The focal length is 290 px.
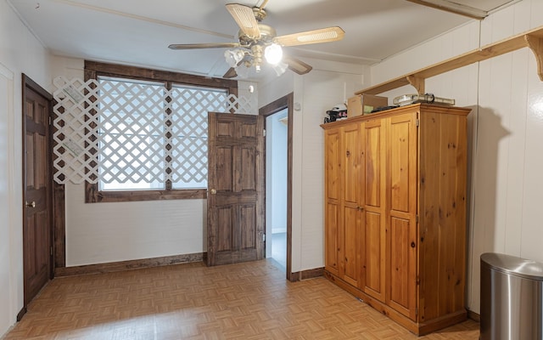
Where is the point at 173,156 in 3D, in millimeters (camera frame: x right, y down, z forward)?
(-1215, -163, 3641)

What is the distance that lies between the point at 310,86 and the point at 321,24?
2.76ft

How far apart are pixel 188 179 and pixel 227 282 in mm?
1353

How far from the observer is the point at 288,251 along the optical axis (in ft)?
10.4

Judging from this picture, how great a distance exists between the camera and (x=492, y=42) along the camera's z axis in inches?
84.0

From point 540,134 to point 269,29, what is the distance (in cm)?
190

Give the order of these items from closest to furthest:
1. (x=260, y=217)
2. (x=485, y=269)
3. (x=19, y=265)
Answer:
(x=485, y=269)
(x=19, y=265)
(x=260, y=217)

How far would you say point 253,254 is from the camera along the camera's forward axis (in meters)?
3.81

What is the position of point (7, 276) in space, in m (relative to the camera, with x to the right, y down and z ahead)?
(-1.93, 0.78, 2.14)

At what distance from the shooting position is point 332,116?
3082 mm

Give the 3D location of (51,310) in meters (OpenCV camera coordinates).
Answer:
(-1.86, 1.18, 2.47)

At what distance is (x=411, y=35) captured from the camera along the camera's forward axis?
2.56 meters

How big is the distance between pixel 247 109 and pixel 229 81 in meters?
0.43

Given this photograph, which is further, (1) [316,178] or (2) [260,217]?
(2) [260,217]

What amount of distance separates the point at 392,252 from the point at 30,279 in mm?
3136

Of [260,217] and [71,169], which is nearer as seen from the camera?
[71,169]

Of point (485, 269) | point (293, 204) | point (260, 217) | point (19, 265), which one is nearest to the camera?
point (485, 269)

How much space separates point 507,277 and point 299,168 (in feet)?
6.22

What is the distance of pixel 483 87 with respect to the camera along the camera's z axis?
2240mm

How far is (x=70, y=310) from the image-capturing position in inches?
97.7

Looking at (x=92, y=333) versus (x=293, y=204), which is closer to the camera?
(x=92, y=333)

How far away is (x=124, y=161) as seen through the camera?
11.1ft

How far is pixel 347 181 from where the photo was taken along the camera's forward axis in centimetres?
285
